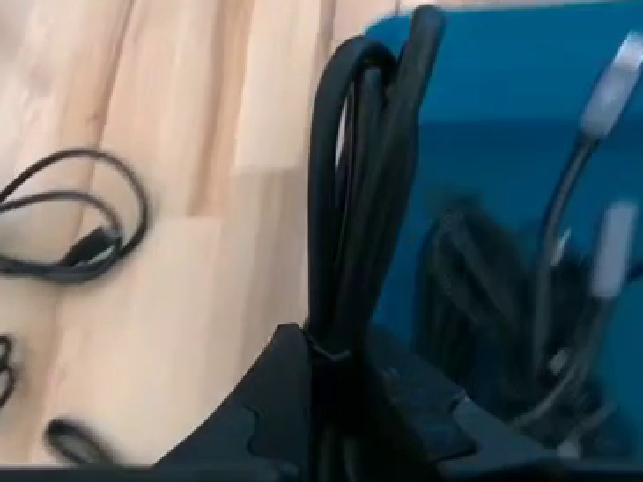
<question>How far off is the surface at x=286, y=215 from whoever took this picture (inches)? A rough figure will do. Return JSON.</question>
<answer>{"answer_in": 12}</answer>
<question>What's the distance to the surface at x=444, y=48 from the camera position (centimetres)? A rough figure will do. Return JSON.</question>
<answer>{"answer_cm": 26}</answer>
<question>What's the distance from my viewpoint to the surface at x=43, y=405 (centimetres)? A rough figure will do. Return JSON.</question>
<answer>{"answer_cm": 30}</answer>
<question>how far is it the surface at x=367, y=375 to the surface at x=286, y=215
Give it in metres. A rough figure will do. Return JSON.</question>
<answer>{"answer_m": 0.22}</answer>
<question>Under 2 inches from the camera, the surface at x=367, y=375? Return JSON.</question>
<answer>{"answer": false}</answer>
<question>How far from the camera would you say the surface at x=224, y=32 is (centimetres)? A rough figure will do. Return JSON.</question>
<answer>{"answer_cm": 36}</answer>
